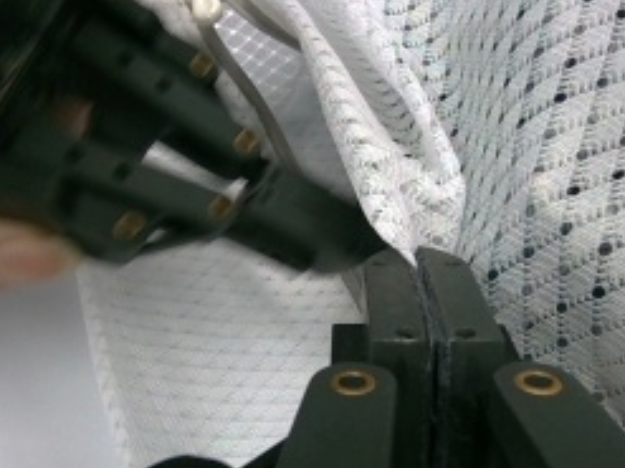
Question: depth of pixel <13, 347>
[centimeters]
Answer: Depth: 20.3 centimeters.

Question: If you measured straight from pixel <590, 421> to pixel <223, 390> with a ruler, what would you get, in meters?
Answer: The distance is about 0.142 meters.

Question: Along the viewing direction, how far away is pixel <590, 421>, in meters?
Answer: About 0.058 meters.

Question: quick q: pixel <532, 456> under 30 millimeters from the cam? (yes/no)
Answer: no

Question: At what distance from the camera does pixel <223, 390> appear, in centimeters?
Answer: About 18.3 centimeters.

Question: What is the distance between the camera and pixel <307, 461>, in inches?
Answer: Maybe 2.2 inches.

